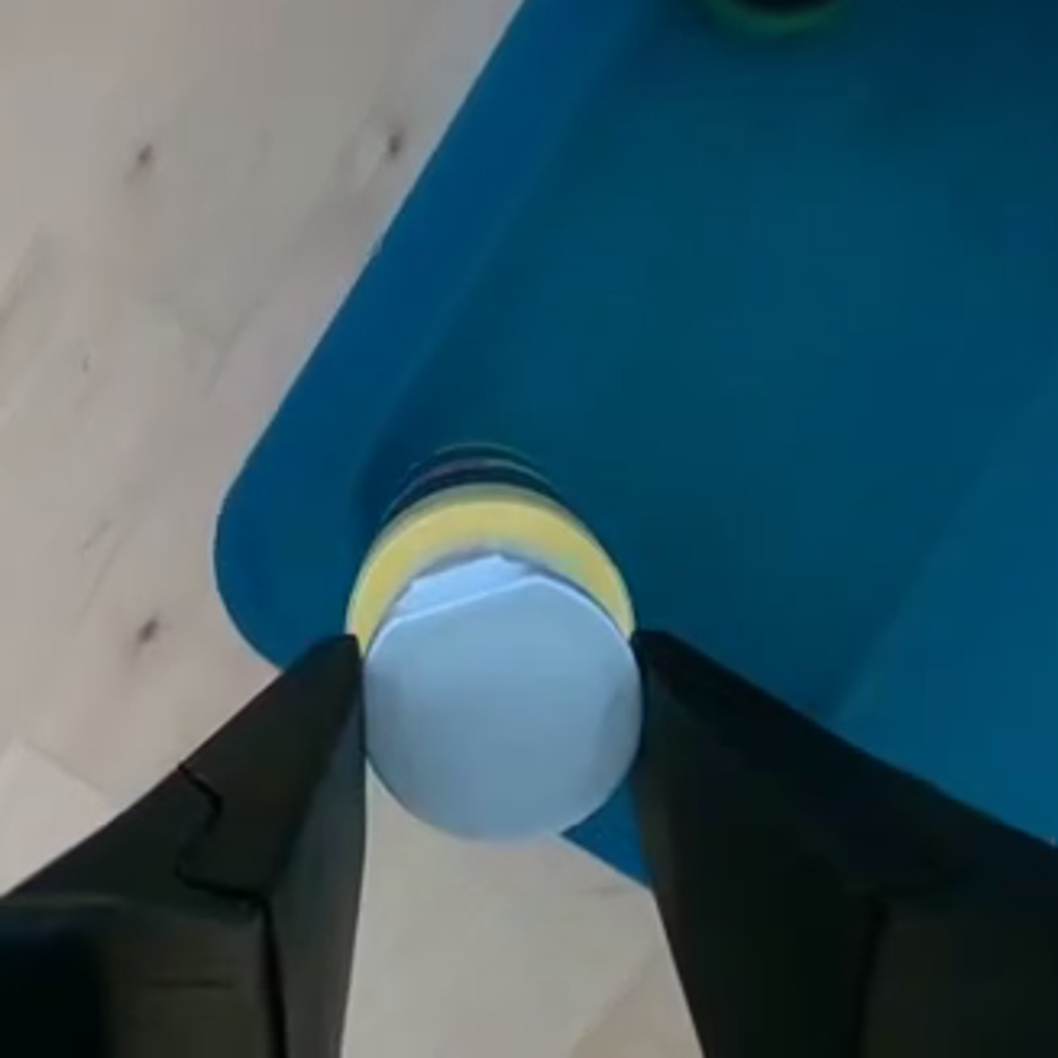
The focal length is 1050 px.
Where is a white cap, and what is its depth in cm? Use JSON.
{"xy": [499, 655], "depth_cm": 9.4}
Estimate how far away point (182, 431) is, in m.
0.215
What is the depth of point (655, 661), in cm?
9.7
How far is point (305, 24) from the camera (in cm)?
21.0
